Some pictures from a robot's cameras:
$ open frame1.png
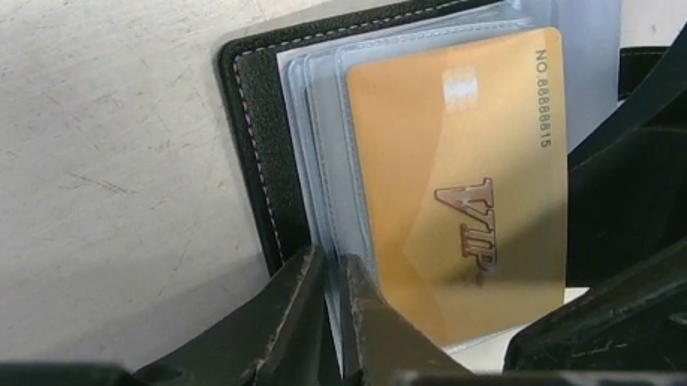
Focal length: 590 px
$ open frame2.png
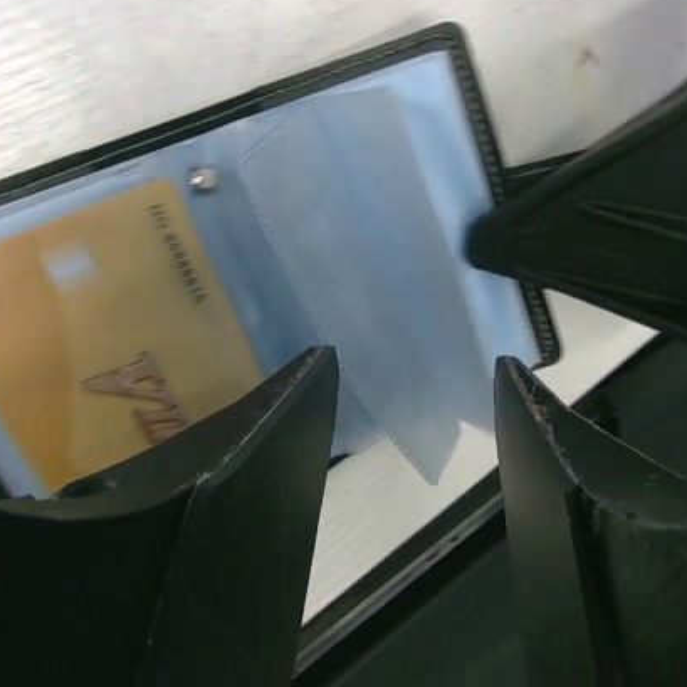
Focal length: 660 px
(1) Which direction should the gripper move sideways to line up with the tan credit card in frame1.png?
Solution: Right
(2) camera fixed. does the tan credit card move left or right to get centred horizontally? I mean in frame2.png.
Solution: Right
